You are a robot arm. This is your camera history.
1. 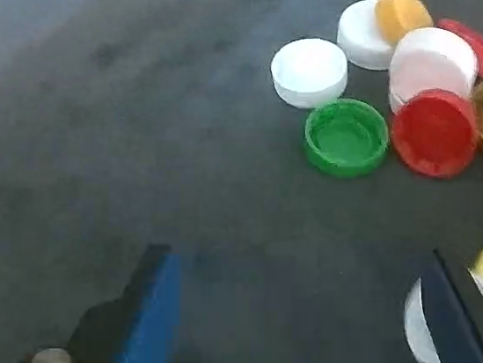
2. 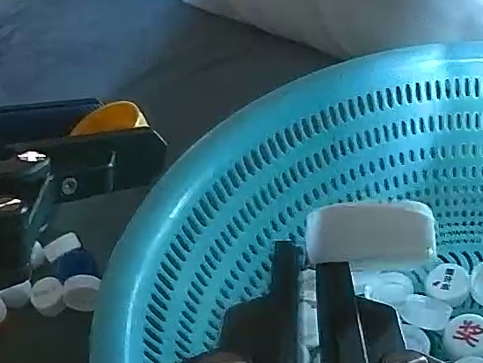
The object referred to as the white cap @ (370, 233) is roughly 0.03 m long.
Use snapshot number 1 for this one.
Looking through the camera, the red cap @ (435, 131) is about 0.18 m away.
